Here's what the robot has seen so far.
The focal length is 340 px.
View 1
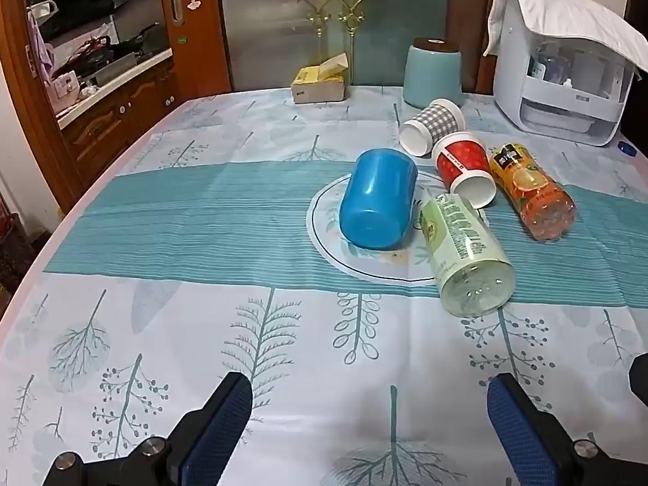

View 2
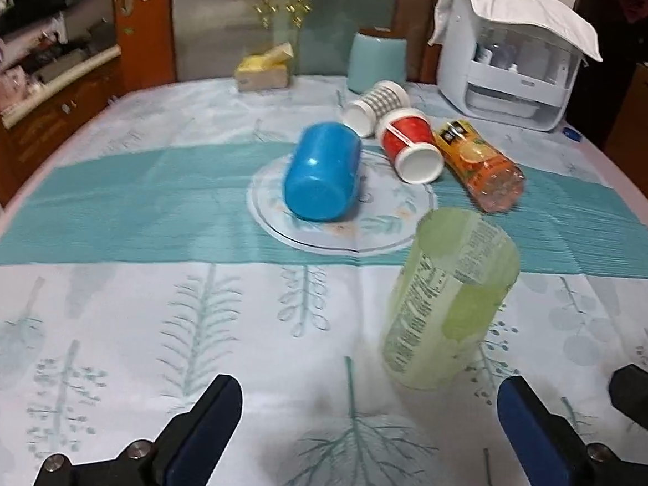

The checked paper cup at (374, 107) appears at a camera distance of 41.8 centimeters.
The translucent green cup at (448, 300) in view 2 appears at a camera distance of 15.6 centimeters.
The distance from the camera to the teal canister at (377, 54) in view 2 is 51.3 centimeters.
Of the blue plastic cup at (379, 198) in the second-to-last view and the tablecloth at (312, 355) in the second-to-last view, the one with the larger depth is the blue plastic cup.
